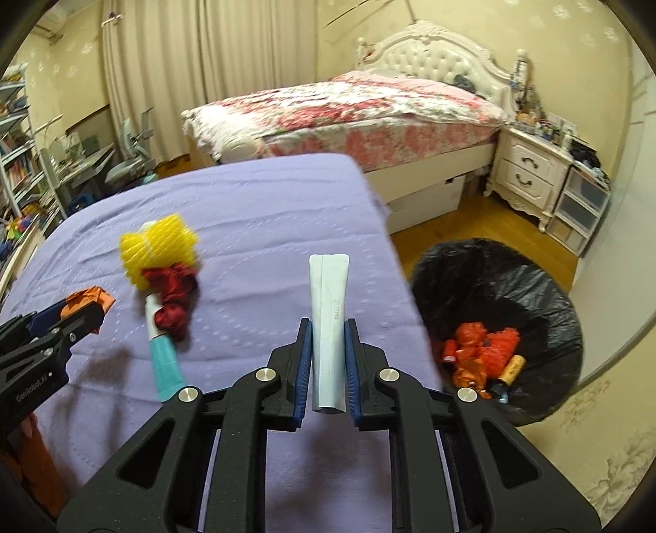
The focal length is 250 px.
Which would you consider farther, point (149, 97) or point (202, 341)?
point (149, 97)

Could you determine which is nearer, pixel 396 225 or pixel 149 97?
pixel 396 225

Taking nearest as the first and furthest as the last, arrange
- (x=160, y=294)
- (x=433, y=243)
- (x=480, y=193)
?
(x=160, y=294), (x=433, y=243), (x=480, y=193)

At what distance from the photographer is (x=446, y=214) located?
4.469 ft

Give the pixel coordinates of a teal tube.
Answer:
(164, 361)

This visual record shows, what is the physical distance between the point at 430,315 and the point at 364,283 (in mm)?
212

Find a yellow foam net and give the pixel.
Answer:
(158, 250)

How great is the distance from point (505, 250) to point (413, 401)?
36.6 cm

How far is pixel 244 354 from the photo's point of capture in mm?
152

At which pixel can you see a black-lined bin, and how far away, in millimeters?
(492, 287), 333 millimeters

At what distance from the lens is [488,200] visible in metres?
1.49

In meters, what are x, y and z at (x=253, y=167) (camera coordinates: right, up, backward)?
(-0.123, 0.159, -0.379)

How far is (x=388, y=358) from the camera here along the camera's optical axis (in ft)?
0.48

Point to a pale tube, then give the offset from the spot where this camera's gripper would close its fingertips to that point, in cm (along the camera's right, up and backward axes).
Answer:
(328,312), offset (-0.1, 1.3, 0.8)

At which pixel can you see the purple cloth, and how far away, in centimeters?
(254, 230), 24.9 centimeters

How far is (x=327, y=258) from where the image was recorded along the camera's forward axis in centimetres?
15.2

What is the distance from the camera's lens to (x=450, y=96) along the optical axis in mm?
1203

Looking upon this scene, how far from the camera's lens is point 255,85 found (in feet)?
7.47

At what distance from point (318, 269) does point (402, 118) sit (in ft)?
2.95

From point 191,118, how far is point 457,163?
5.149 ft

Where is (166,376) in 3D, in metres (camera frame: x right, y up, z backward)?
(-0.109, -0.075, -0.133)

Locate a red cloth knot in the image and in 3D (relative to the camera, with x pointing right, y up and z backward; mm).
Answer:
(174, 301), at (-115, -28, -162)

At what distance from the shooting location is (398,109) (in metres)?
0.80
